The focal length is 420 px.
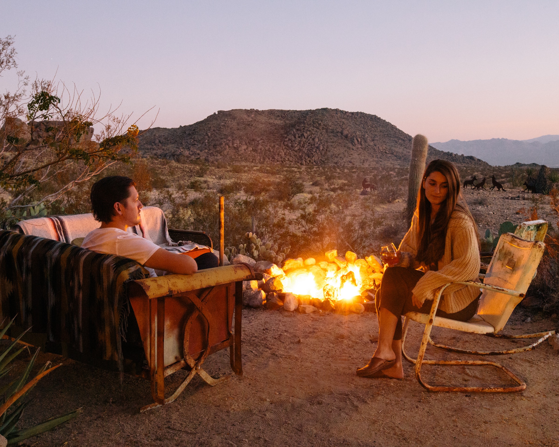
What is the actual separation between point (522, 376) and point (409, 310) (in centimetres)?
112

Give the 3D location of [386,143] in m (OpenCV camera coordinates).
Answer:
(15.55, -11.60, 60.84)

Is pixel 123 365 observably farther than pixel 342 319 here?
No

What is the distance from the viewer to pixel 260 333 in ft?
13.0

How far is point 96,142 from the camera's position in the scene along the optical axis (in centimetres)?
472

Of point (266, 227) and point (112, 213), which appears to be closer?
point (112, 213)

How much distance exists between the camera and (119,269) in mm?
2131

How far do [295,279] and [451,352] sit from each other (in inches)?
81.0

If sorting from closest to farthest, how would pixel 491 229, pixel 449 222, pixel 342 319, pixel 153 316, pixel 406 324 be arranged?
pixel 153 316 → pixel 449 222 → pixel 406 324 → pixel 342 319 → pixel 491 229

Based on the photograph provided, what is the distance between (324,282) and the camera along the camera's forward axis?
5.09 meters

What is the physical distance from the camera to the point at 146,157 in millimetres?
33219

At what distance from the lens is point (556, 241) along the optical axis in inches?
200

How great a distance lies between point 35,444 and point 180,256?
1206mm

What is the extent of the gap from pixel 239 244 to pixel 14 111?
11.6 ft

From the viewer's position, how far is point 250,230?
7.55 meters

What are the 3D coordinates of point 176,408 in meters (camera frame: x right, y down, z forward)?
(-0.63, 1.14, 2.57)

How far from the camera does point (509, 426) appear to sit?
2.53 m

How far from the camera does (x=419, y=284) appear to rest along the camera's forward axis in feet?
9.27

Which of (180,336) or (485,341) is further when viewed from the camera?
(485,341)

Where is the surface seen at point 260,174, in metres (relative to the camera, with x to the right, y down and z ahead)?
(-1.14, -2.95, 25.31)

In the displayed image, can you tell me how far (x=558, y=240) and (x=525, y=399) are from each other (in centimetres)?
308

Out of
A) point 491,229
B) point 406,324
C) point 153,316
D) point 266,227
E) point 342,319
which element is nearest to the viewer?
point 153,316

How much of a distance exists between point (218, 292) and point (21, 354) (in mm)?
1791
